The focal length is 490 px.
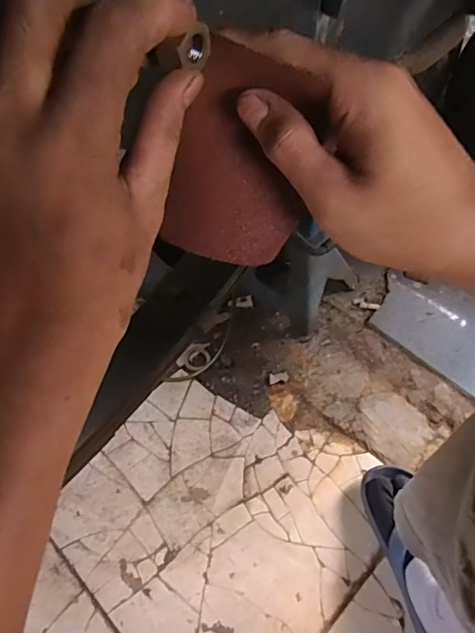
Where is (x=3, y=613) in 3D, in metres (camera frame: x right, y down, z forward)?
(-0.075, 0.096, 0.158)

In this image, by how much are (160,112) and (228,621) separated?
620mm

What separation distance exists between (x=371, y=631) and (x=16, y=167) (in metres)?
0.66

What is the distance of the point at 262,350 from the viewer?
859 mm

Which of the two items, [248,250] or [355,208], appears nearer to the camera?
[355,208]

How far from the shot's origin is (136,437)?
2.434 feet

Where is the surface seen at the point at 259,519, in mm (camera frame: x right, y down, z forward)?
(30, 280, 677)

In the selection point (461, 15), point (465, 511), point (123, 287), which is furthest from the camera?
point (461, 15)

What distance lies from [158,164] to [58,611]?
638 millimetres

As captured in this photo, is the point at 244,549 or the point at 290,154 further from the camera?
the point at 244,549

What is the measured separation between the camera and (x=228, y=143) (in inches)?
8.74

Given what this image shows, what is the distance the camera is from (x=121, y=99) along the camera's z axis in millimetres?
151

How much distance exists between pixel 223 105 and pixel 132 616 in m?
0.62

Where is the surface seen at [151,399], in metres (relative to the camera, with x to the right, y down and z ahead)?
(-0.138, 0.133, 0.784)

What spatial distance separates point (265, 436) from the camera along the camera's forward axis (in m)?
0.76

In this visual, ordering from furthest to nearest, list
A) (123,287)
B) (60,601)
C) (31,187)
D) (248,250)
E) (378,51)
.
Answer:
(60,601) → (378,51) → (248,250) → (123,287) → (31,187)

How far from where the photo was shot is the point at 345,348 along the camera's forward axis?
2.790ft

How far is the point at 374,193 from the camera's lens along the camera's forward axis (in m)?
0.19

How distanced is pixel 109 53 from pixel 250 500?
0.65 metres

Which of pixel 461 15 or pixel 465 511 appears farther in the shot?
pixel 461 15

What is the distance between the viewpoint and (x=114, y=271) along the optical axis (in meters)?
0.17

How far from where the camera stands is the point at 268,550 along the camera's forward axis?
0.65 m
